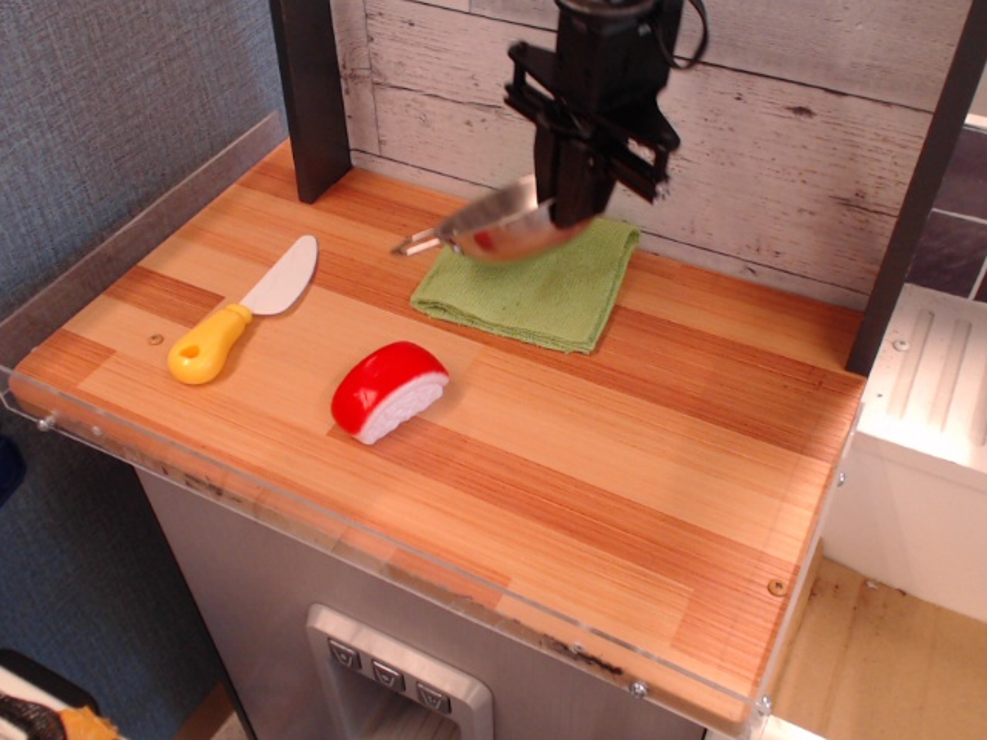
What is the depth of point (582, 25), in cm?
37.6
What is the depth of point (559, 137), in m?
0.420
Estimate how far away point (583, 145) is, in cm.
40.6
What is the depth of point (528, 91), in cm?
43.9
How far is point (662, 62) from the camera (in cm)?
40.3
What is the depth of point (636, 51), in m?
0.387
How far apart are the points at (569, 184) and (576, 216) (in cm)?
1.6
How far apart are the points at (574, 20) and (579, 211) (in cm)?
8.6
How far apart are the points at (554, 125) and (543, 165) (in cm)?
2.0
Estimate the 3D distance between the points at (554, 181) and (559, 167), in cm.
0.7
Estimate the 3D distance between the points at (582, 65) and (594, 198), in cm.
7.0
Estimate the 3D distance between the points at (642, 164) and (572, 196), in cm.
3.7
